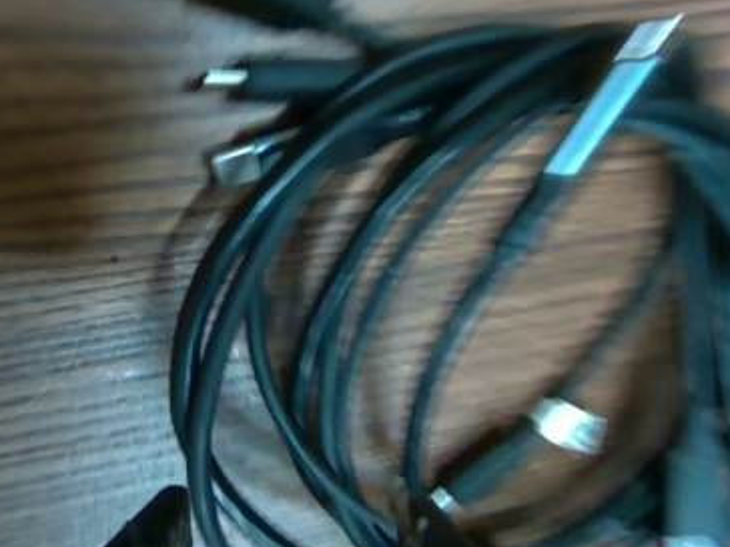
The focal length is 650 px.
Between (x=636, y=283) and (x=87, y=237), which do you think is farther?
(x=636, y=283)

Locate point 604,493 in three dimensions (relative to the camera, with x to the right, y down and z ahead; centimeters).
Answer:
(6.7, 6.3, 18.9)

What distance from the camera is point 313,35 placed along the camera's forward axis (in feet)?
0.392

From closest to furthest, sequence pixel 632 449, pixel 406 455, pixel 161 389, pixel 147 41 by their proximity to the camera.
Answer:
pixel 147 41
pixel 161 389
pixel 406 455
pixel 632 449

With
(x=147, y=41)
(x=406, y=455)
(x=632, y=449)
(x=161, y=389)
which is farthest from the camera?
(x=632, y=449)

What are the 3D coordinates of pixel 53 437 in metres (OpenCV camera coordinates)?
(-0.063, 0.033, 0.126)

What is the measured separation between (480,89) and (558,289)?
0.183ft

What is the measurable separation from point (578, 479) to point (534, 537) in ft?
0.068

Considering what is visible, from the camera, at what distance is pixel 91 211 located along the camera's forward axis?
4.51 inches

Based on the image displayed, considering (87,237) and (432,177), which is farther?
(432,177)

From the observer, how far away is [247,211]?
11.9cm

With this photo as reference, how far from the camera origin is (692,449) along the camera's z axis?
6.47 inches

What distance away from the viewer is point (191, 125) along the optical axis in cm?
11.7

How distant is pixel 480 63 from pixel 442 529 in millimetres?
87

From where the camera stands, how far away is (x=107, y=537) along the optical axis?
13.7 centimetres

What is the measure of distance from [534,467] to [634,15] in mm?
111

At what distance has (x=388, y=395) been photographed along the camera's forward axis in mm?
151

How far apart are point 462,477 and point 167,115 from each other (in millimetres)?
112

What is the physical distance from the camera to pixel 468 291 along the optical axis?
0.491 feet

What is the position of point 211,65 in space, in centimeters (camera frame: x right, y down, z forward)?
(-2.7, -3.7, 11.5)

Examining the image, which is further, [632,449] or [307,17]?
[632,449]

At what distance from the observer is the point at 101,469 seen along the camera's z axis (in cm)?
13.2

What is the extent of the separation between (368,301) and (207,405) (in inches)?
1.57
